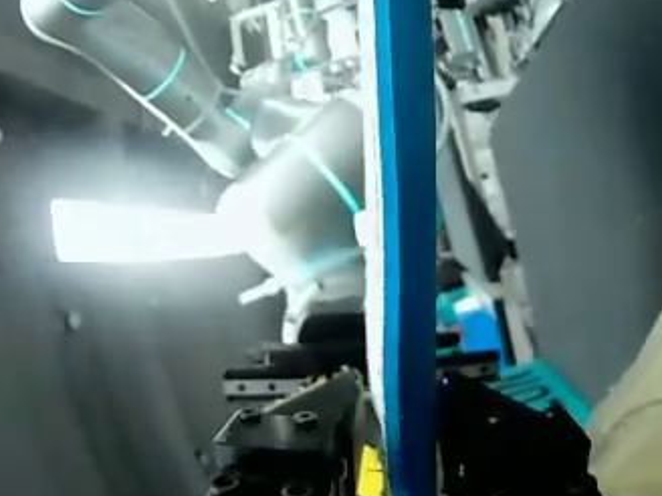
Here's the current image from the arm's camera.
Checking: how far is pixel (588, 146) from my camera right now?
0.287 m
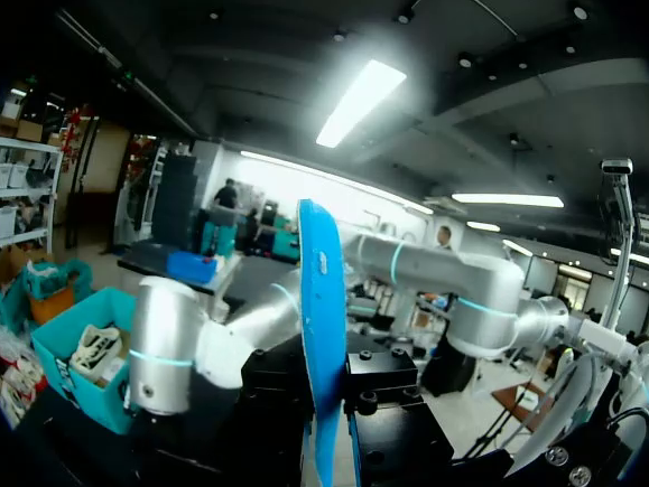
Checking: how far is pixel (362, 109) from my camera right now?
1.893 m
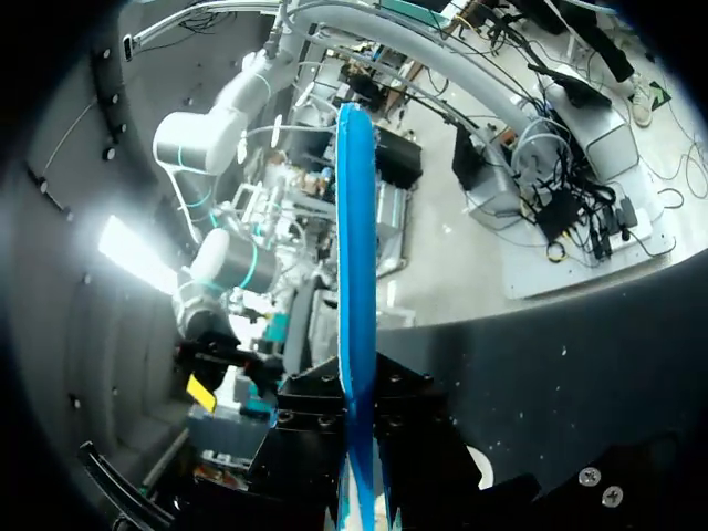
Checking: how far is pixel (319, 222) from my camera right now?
4.037 m
